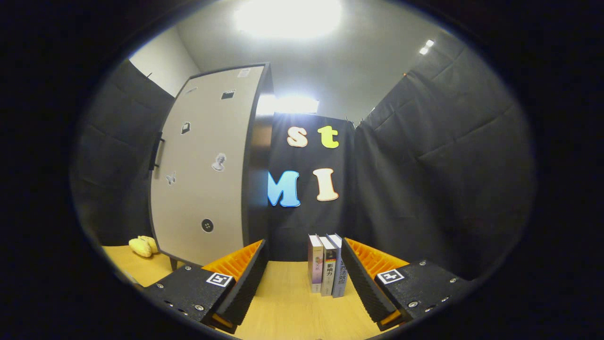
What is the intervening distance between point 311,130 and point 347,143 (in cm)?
39.4

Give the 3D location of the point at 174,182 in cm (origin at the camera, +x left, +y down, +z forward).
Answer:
(39.0, 2.3, 33.6)

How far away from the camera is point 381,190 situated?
39.36 inches

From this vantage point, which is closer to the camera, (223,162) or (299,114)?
(223,162)

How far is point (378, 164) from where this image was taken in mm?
1084

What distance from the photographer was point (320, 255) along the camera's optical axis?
1.344 feet

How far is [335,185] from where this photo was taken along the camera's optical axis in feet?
4.149

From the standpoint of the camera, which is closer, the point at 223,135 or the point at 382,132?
the point at 223,135

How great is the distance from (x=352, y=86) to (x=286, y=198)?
1903 mm

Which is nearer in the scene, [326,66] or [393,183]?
[393,183]

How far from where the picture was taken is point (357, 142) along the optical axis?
1458 millimetres

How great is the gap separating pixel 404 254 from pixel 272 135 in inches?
59.98

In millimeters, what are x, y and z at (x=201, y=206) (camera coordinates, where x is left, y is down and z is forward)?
(286, 94, 345)

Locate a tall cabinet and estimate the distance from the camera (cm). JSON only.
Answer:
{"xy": [207, 170], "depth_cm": 36.3}

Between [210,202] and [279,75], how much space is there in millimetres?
2036

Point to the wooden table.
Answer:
[292, 302]

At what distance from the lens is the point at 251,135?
39.8cm

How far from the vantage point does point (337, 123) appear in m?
1.633

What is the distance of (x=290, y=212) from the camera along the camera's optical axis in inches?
43.79

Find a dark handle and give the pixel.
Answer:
[155, 150]
